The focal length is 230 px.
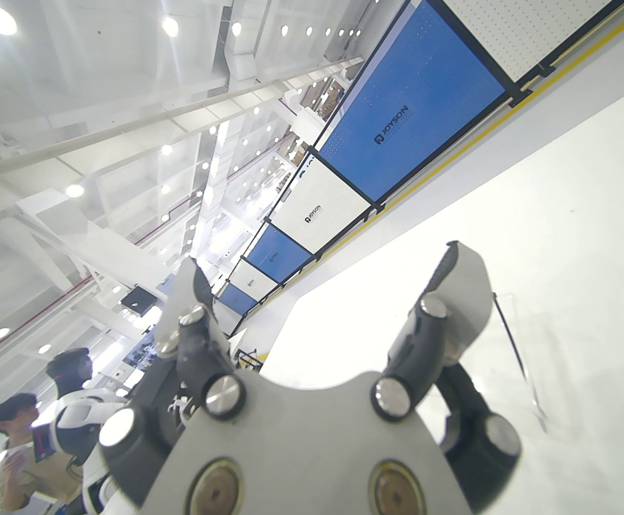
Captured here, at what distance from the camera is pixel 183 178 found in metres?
5.268

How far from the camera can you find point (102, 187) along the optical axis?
389.9 centimetres

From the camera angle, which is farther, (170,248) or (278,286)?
(170,248)

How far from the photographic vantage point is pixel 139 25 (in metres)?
2.902

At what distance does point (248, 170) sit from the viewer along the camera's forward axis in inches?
239.19

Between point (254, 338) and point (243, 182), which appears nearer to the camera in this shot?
point (254, 338)

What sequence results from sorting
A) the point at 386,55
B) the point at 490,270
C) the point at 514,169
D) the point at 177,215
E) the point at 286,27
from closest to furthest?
the point at 490,270 → the point at 514,169 → the point at 386,55 → the point at 286,27 → the point at 177,215

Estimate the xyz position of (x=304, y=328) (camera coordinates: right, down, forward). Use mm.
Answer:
(-32, 241, 640)

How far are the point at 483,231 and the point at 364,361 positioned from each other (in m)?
0.266

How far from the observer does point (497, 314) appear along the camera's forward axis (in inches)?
9.36

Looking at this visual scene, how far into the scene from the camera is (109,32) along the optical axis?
106.91 inches

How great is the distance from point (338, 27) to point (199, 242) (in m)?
6.972

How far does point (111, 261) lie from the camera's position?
4.120 metres

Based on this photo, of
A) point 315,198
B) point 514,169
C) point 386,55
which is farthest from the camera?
point 315,198

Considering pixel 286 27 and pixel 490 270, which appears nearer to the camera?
pixel 490 270

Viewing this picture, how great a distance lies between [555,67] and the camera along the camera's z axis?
1.470 meters

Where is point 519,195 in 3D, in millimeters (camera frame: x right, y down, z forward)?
(282, -69, 305)

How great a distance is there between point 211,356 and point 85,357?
2.187 metres

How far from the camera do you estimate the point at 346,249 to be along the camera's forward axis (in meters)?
2.700

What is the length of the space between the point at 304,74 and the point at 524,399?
7.318 m

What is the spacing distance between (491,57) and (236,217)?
573.4 centimetres

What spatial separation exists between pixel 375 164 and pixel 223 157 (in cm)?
466.6

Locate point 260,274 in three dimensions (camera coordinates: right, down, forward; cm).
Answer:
(-107.8, 55.7, 433.8)
